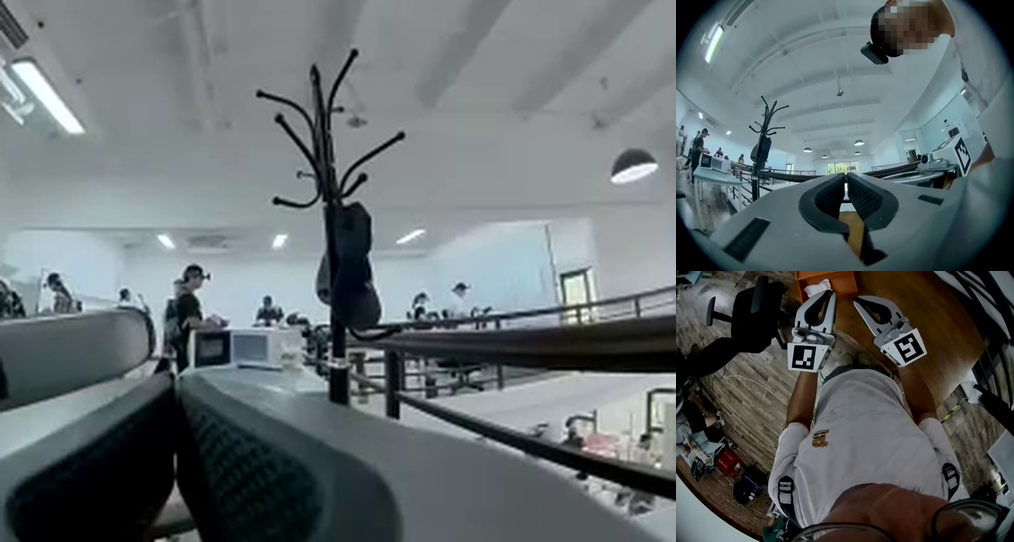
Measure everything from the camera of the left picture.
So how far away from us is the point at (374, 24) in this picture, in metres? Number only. 3.54
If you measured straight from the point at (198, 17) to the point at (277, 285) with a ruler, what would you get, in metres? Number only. 3.80
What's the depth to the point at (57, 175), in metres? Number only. 3.99
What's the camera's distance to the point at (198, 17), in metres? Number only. 2.64
